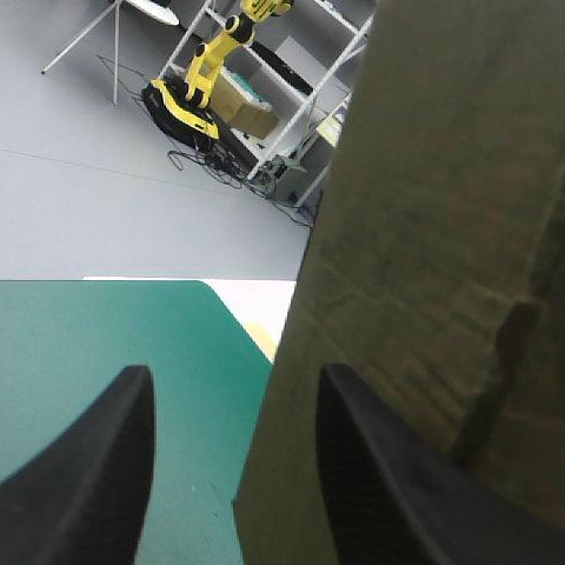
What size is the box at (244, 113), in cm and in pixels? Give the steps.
Real span ≈ 58.1 cm
Endpoints: (215, 87), (267, 134)
Span in pixels = sqrt((267 - 215)^2 + (134 - 87)^2) = 70 px
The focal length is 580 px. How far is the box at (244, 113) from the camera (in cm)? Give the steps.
Depth = focal length * real span / span in pixels = 580 * 58.1 / 70 = 481.4 cm
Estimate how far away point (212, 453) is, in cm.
74.9
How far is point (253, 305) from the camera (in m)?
1.465
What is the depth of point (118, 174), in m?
3.223
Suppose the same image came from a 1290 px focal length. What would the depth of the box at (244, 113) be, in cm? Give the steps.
Depth = focal length * real span / span in pixels = 1290 * 58.1 / 70 = 1070.7 cm
